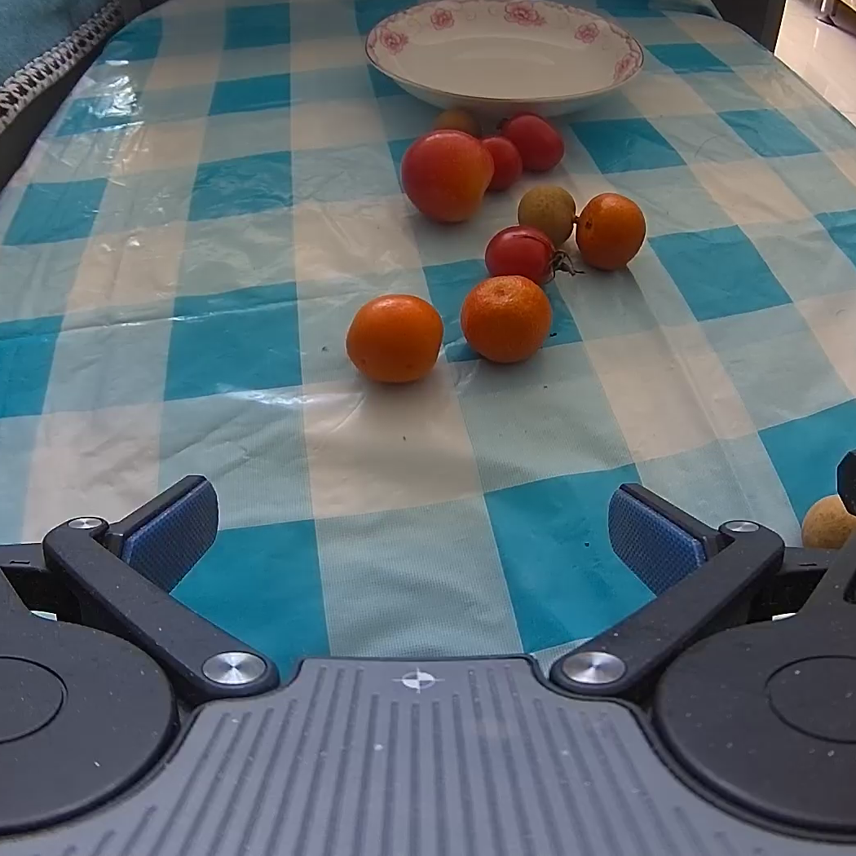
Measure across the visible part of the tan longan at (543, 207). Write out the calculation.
Actual size ~ 2.6 cm
Edge pixels: (523, 195), (572, 226)
Size in the image = sqrt((572 - 523)**2 + (226 - 195)**2) = 58 px
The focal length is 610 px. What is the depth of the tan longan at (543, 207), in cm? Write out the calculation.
Depth = focal length * actual size / size in the image = 610 * 2.6 / 58 = 27.3 cm
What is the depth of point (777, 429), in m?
0.21
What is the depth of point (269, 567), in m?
0.18
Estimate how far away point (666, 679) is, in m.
0.05
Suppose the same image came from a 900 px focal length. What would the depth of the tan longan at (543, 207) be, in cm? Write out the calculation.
Depth = focal length * actual size / size in the image = 900 * 2.6 / 58 = 40.3 cm
